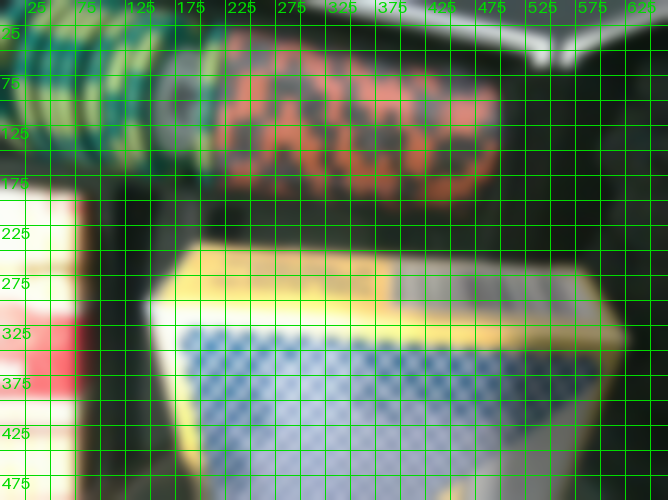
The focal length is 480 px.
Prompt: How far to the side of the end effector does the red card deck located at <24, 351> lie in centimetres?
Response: 9.2 centimeters to the left.

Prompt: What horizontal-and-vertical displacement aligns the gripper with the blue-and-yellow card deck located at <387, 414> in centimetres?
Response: 0.2 centimeters to the right, 2.5 centimeters up.

